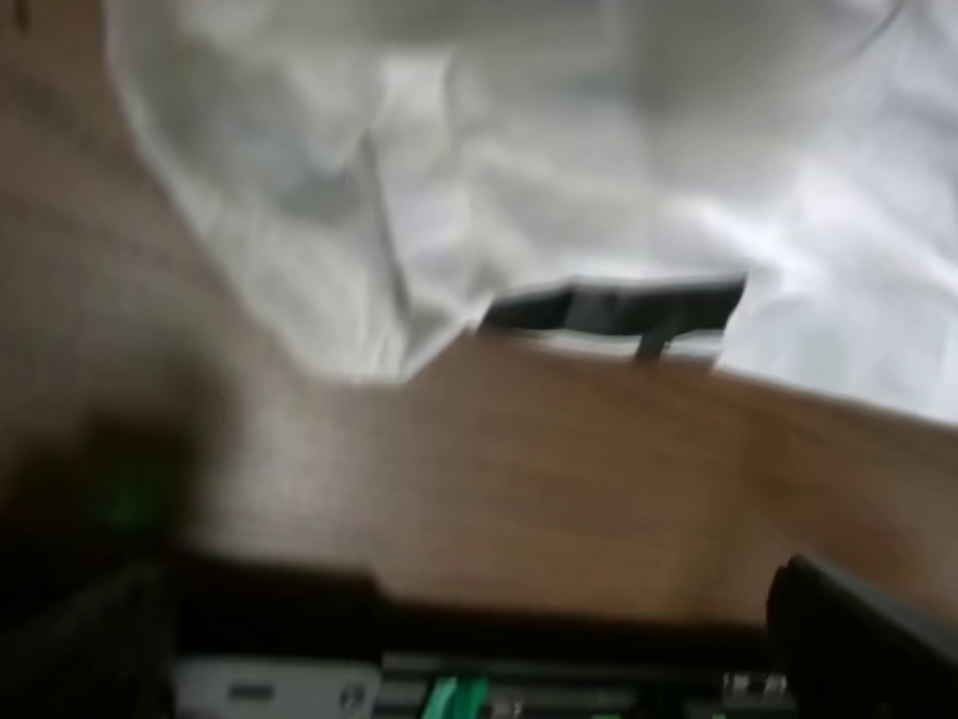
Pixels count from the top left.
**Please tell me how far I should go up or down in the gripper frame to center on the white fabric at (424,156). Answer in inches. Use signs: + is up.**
1.7

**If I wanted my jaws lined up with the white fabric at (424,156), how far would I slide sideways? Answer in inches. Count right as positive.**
-0.5

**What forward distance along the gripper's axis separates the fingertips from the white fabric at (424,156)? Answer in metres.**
0.119

